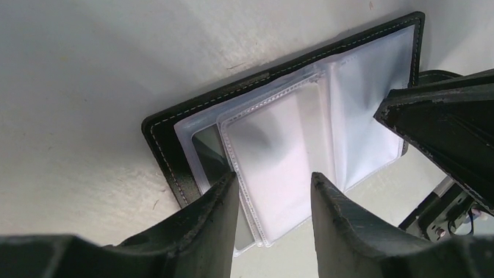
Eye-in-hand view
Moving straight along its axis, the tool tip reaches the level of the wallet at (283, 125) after 2.7 cm.
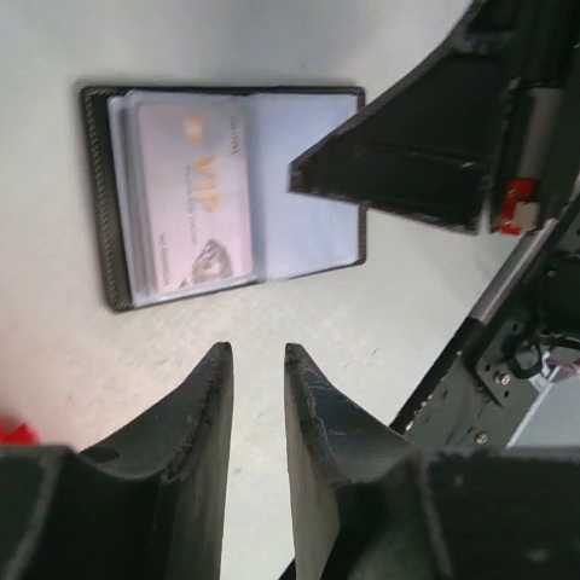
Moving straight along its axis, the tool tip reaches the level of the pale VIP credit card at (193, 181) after 11.9 cm.
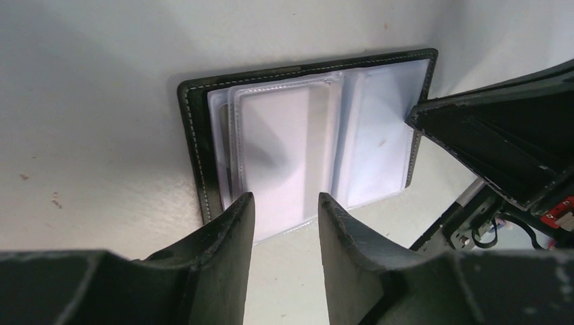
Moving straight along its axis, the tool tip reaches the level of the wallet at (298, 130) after 3.1 cm.
